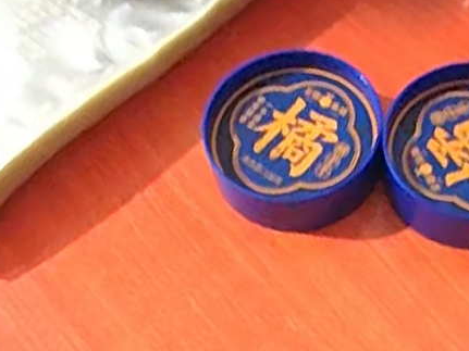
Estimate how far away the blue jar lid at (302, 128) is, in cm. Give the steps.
Endpoints: (291, 50), (291, 231)
True size: about 9.9 cm
Size in pixels = 231 - 50 = 181 px
Focal length: about 710 px
Depth = focal length * true size / size in pixels = 710 * 9.9 / 181 = 38.8 cm
